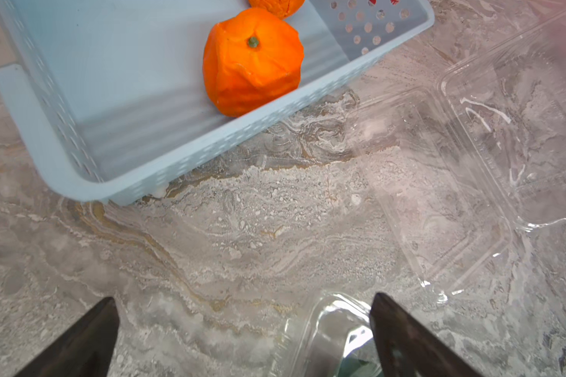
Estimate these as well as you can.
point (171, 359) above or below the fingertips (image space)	below
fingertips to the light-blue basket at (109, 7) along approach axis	190 millimeters
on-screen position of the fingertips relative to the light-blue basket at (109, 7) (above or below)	below
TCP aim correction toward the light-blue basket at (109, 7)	116 millimeters to the left and 98 millimeters up
